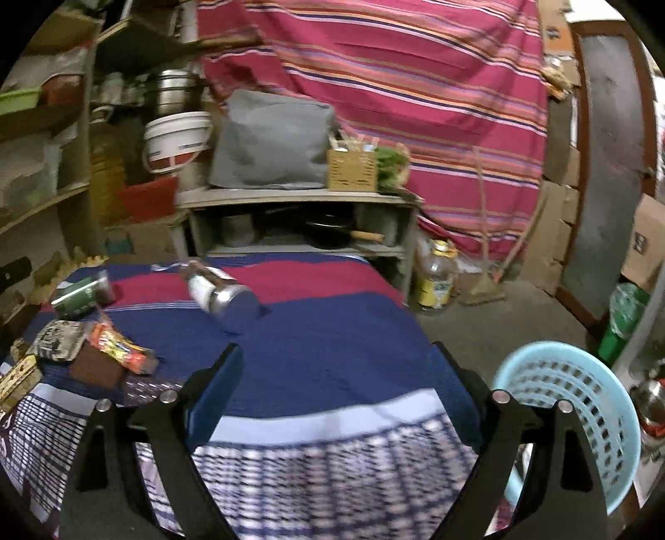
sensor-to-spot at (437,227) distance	1228 mm
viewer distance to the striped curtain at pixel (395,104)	934 mm
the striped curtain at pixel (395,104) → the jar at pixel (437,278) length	807 mm
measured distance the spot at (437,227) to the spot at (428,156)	363 mm
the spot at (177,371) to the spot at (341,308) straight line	215 mm
